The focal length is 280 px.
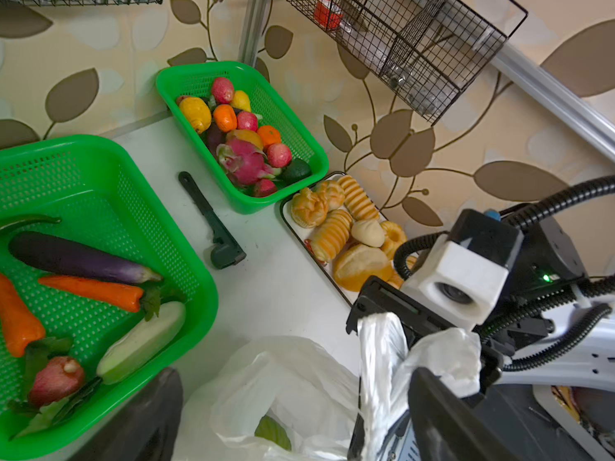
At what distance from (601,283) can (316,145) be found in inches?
21.09

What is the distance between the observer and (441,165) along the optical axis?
2.077 ft

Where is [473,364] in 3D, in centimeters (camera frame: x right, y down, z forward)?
(9.7, 7.3, 16.7)

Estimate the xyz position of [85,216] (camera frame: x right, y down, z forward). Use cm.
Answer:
(-38.8, -2.2, 46.6)

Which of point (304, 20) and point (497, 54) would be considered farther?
point (304, 20)

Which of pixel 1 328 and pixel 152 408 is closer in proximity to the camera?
pixel 152 408

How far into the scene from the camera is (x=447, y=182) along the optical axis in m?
0.645

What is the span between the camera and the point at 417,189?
69.4 cm

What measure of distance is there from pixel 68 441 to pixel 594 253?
85.8cm

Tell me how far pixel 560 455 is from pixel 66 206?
108.2 centimetres

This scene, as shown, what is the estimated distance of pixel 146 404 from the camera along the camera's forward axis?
7.4 cm

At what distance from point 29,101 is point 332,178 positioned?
61.4cm

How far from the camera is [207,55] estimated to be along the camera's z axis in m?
0.665

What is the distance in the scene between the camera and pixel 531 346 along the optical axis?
0.289m

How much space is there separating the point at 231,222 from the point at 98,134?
0.337m

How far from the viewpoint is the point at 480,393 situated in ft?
0.642

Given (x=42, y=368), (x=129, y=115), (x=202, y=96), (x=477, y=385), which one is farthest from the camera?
(x=202, y=96)

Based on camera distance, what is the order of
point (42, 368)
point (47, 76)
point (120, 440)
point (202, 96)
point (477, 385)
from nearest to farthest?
point (120, 440) → point (477, 385) → point (42, 368) → point (47, 76) → point (202, 96)

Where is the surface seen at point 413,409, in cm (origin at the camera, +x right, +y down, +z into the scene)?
(3.5, 5.5, 9.3)

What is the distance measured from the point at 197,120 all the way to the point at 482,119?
567mm

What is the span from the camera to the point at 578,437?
2.098 feet

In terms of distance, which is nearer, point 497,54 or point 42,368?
point 42,368

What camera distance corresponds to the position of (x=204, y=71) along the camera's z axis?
0.637 metres
